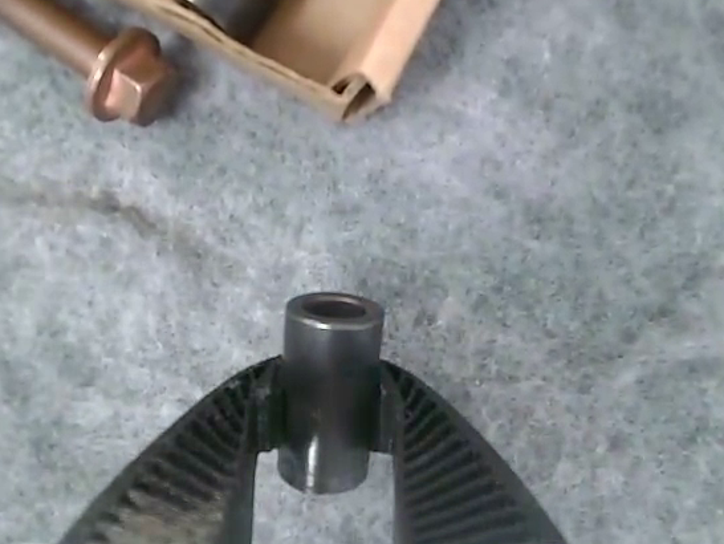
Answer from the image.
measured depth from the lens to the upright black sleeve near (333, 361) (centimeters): 11.0
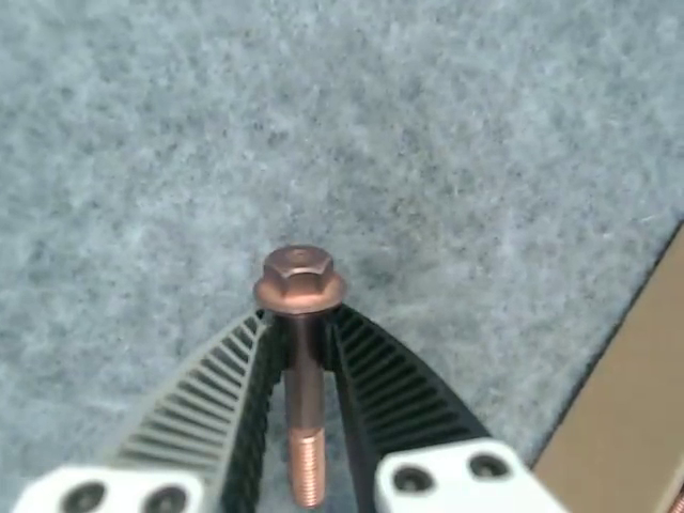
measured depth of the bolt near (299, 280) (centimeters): 10.5
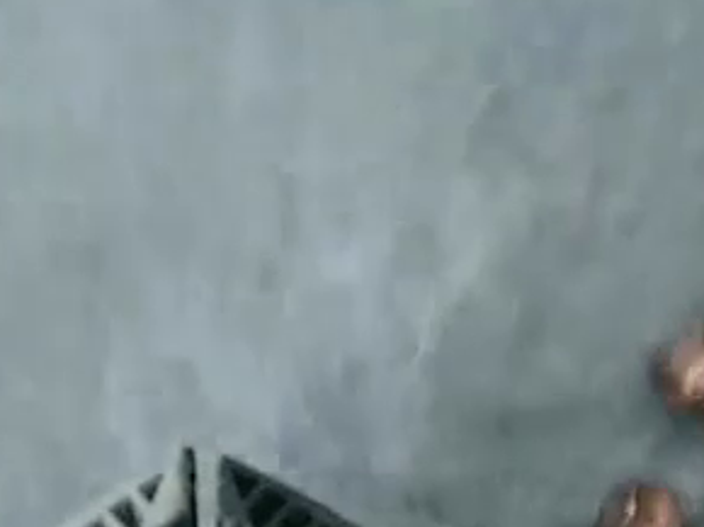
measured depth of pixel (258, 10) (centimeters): 26.4
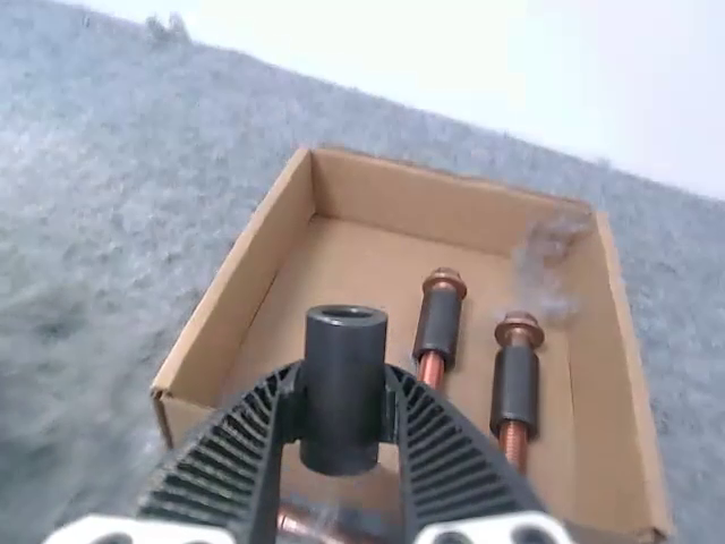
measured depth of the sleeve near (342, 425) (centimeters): 11.2
